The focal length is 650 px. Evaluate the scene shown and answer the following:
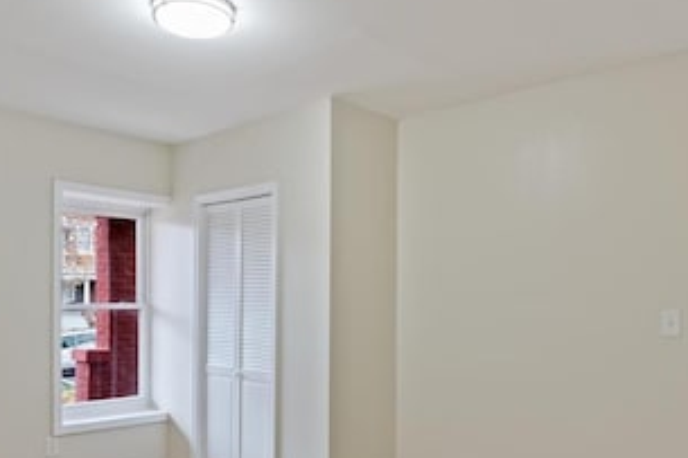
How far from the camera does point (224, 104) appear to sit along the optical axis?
4024mm

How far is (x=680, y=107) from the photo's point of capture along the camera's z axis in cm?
316

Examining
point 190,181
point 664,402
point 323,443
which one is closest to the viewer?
point 664,402

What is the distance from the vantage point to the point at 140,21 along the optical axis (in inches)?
113

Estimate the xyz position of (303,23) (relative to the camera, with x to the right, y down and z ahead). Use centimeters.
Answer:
(-18, -87, 291)

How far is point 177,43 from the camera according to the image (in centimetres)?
312

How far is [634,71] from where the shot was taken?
3321 millimetres

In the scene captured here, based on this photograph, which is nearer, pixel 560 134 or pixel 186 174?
pixel 560 134

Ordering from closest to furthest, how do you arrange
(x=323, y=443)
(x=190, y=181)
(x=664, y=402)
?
1. (x=664, y=402)
2. (x=323, y=443)
3. (x=190, y=181)

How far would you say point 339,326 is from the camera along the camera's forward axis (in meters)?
3.84

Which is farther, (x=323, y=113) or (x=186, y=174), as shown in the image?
(x=186, y=174)

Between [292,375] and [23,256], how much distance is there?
6.22 feet

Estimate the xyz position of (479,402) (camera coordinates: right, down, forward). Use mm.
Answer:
(796, 1028, 3736)

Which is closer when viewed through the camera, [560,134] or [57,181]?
[560,134]

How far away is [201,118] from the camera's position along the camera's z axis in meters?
4.30

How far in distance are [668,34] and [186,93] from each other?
2475 mm

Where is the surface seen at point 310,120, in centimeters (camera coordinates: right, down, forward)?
(-21, -64, 401)

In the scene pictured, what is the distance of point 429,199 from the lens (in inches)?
162

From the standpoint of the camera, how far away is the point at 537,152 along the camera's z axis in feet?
12.0

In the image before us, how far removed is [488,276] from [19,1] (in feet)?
8.79

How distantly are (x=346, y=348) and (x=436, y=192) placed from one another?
112 cm

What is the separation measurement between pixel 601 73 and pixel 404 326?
183 cm

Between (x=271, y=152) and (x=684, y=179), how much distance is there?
92.9 inches
